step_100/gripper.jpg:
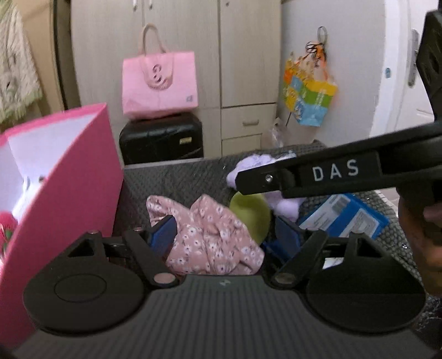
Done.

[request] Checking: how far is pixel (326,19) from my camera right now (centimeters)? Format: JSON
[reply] {"answer_cm": 58.8}
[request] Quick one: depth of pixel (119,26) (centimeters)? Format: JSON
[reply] {"answer_cm": 64.9}
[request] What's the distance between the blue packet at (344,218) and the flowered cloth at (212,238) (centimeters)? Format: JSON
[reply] {"answer_cm": 13.7}
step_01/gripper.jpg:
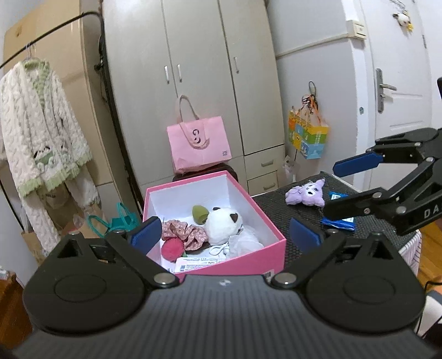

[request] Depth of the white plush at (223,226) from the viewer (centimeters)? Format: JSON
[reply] {"answer_cm": 39.3}
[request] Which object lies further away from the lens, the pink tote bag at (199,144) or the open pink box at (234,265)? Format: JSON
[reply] {"answer": "pink tote bag"}
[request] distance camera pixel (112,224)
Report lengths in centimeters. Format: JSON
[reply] {"answer_cm": 107.2}
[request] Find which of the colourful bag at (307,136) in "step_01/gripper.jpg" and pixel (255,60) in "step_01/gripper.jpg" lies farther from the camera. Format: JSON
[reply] {"answer": "pixel (255,60) in \"step_01/gripper.jpg\""}
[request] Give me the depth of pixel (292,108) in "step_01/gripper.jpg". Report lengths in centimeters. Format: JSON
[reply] {"answer_cm": 117.8}
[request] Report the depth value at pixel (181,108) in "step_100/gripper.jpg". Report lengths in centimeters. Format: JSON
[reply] {"answer_cm": 80.1}
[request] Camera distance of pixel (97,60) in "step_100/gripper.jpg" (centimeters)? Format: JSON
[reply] {"answer_cm": 69.5}
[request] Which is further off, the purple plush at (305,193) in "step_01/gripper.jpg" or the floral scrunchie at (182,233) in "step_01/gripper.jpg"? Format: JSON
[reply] {"answer": "purple plush"}
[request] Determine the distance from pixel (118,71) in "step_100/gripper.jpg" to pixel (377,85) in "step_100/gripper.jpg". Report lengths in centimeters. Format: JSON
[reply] {"answer_cm": 100.9}
